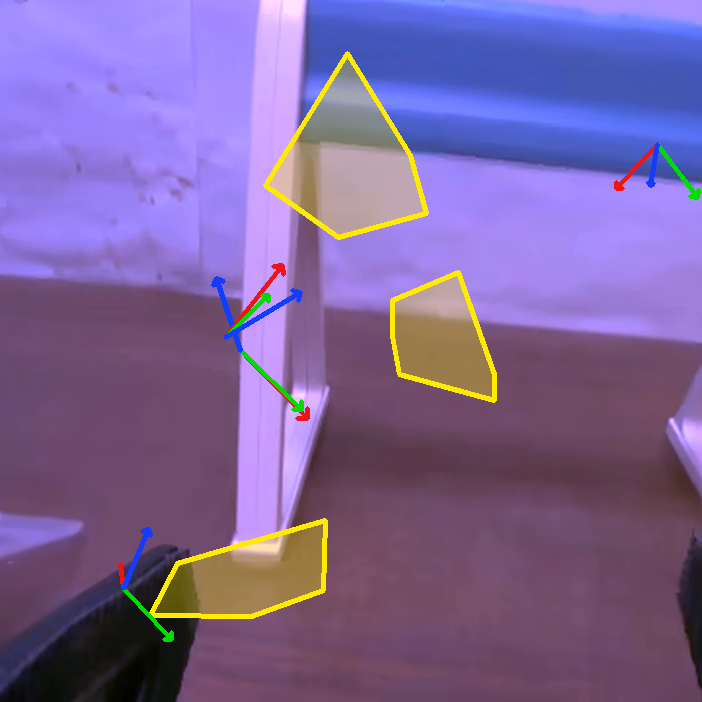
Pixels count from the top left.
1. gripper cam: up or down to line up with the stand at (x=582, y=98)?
up
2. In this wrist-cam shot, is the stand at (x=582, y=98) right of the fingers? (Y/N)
Y.
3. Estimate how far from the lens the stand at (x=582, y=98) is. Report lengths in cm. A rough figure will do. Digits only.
29
